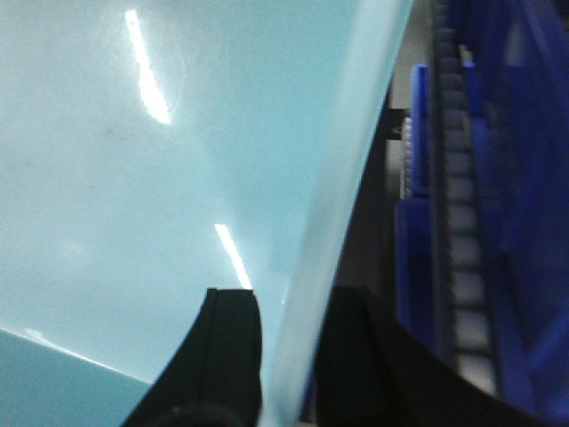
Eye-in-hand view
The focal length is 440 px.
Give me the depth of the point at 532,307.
I'd estimate 0.314 m.

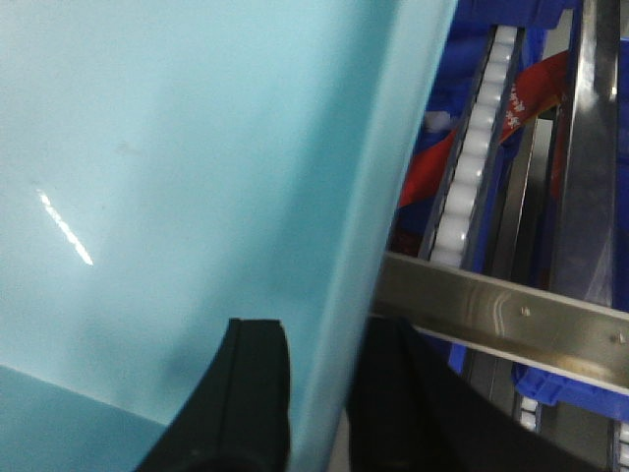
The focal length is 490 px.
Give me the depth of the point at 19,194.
I'd estimate 0.199 m.

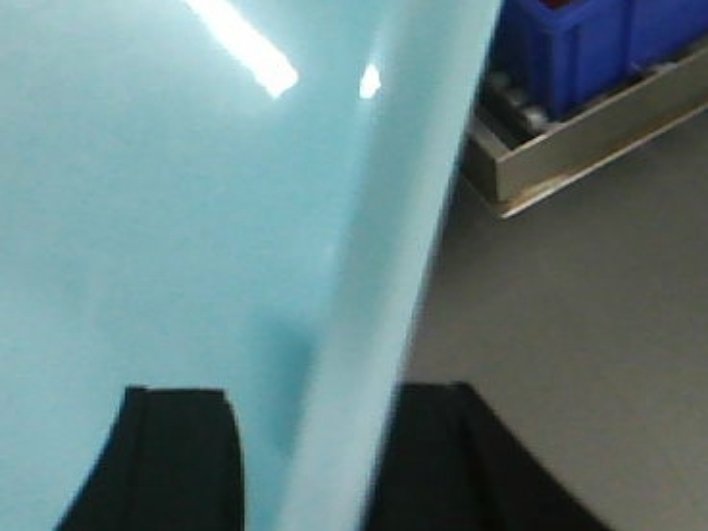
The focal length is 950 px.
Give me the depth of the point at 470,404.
I'd estimate 0.105 m.

